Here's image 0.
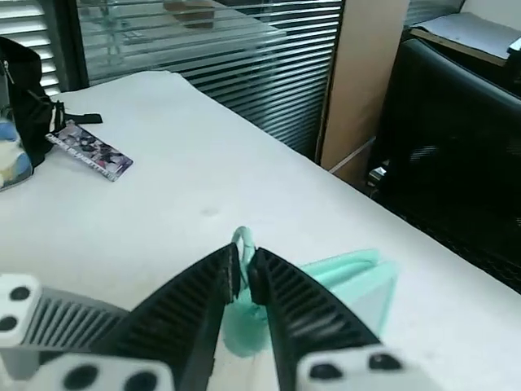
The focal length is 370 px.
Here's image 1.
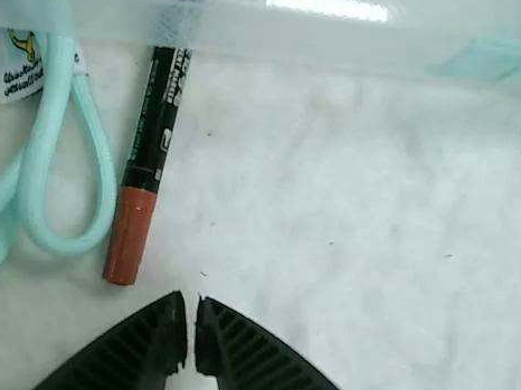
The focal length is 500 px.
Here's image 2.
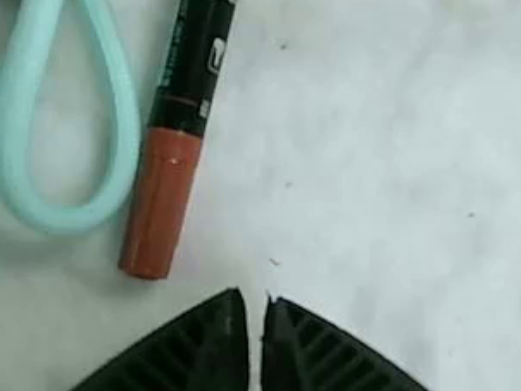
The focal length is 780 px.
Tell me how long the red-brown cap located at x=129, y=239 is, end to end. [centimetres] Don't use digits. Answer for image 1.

three centimetres

